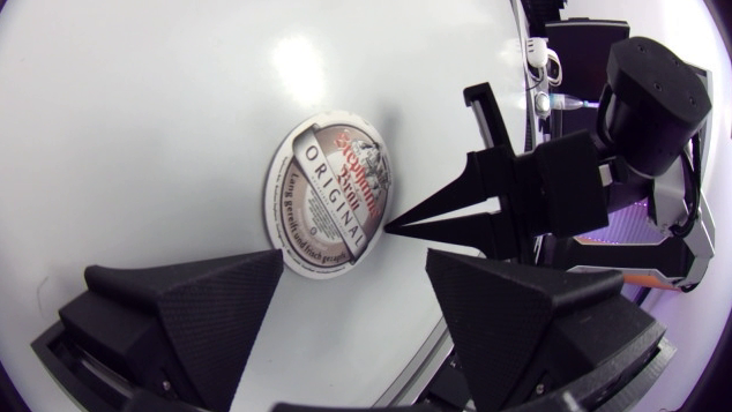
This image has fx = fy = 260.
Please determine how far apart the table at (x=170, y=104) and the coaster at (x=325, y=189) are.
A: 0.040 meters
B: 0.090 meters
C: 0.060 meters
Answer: B
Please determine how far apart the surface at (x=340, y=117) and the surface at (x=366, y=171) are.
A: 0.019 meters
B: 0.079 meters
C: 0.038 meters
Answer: C
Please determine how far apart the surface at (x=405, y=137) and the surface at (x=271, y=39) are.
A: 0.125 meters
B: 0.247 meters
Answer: A
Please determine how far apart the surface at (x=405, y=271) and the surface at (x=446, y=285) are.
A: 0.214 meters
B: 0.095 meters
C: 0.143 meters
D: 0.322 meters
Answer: C
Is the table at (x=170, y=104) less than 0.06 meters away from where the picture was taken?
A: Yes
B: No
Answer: B
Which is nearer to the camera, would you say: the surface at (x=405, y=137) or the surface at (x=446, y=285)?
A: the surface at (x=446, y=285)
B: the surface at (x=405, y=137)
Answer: A
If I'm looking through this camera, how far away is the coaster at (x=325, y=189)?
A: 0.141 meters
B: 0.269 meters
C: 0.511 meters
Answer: A
